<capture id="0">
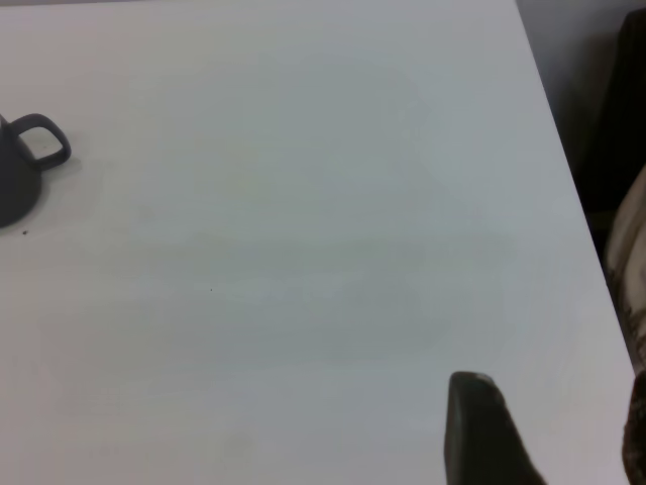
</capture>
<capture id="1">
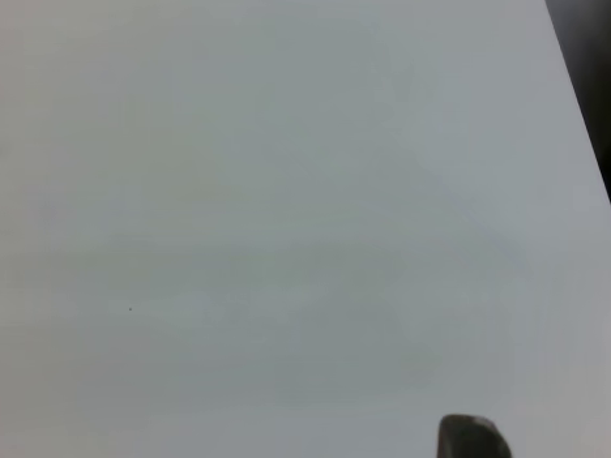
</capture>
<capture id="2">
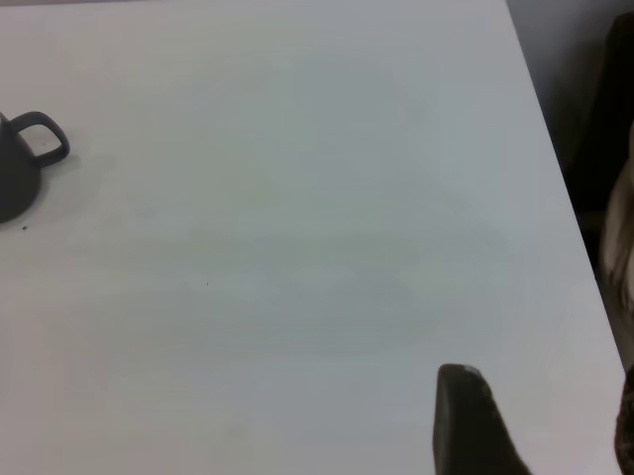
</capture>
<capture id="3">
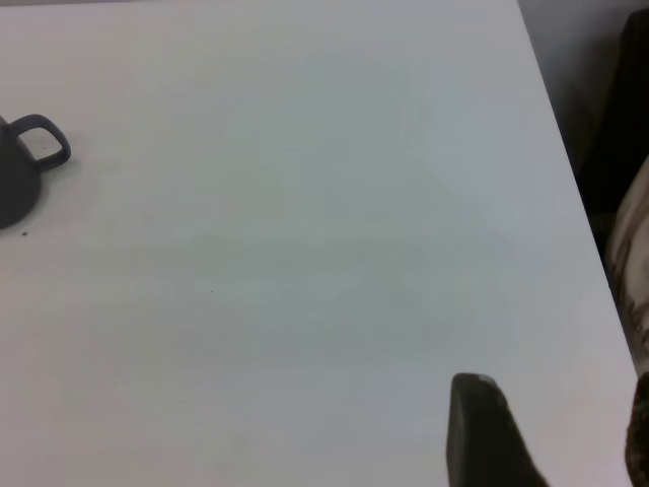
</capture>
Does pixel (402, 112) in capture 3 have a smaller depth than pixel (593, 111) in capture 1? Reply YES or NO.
YES
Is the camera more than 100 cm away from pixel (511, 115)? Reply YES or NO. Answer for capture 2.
NO
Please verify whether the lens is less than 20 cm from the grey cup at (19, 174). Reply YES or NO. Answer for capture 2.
NO
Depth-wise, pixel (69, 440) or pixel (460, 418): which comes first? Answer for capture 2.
pixel (460, 418)
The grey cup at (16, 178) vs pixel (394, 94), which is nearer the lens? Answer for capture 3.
the grey cup at (16, 178)
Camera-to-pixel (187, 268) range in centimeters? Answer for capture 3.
53.8 cm
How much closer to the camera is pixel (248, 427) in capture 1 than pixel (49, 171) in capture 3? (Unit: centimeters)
11.8 cm
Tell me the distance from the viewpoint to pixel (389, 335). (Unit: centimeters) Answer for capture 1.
51.3 cm
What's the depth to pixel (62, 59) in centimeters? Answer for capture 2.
67.2 cm
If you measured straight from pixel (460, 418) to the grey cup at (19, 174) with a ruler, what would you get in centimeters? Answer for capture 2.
53.4 cm
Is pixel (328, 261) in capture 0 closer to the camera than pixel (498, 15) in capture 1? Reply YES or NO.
YES
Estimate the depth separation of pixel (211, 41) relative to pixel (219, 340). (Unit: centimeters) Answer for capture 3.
18.3 cm
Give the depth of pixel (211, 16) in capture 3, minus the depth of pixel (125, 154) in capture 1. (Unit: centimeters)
11.7 cm
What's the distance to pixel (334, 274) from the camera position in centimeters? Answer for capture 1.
53.7 cm
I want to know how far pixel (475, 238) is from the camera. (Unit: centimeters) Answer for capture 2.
54.4 cm
